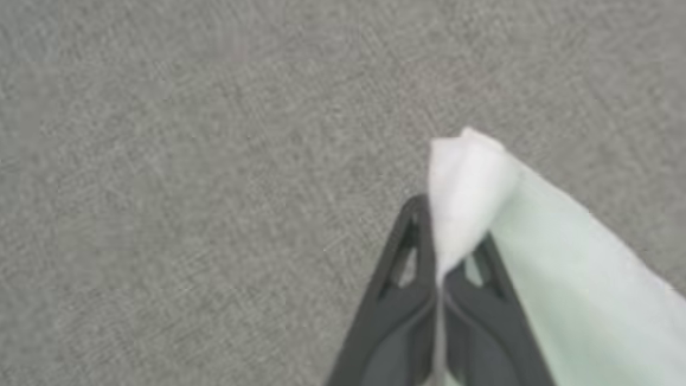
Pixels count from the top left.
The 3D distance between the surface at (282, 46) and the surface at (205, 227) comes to 5.1 cm.
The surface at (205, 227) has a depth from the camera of 15.1 cm.
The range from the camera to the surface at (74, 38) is 16.6 cm.
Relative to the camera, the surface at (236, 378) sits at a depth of 14.3 cm.
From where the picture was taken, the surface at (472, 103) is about 14.6 cm away.
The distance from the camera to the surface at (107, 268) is 15.4 cm.
